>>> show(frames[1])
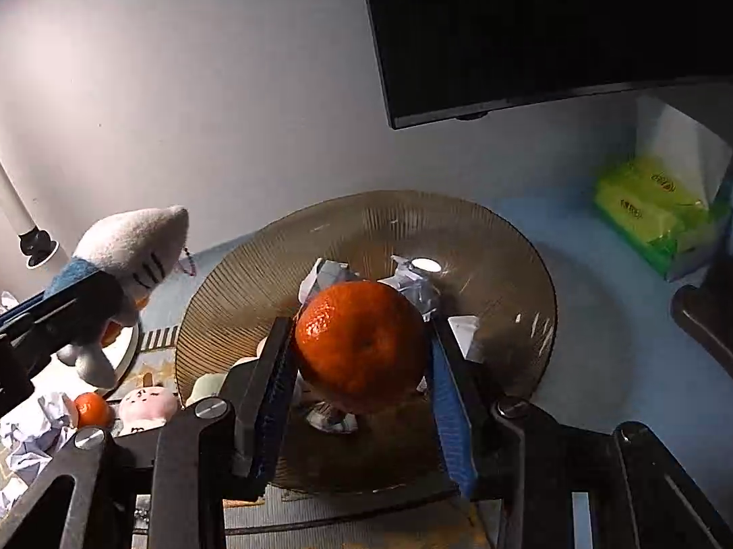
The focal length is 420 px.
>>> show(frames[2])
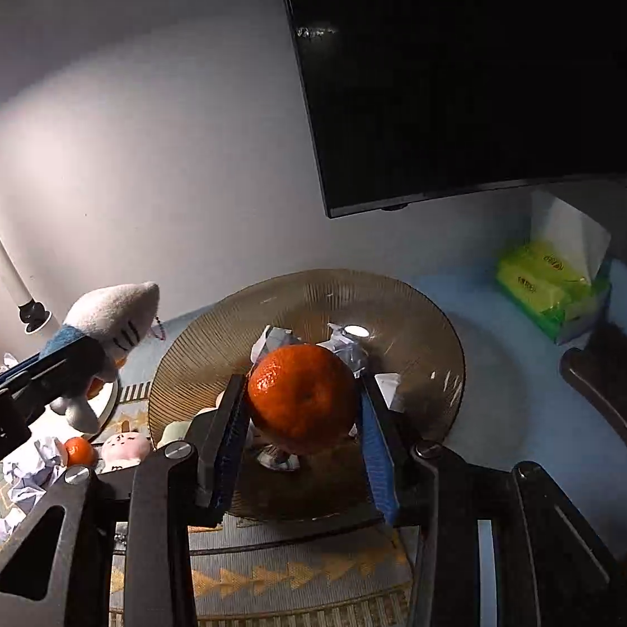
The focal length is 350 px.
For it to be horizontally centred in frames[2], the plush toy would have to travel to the right.
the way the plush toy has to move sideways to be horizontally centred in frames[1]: right.
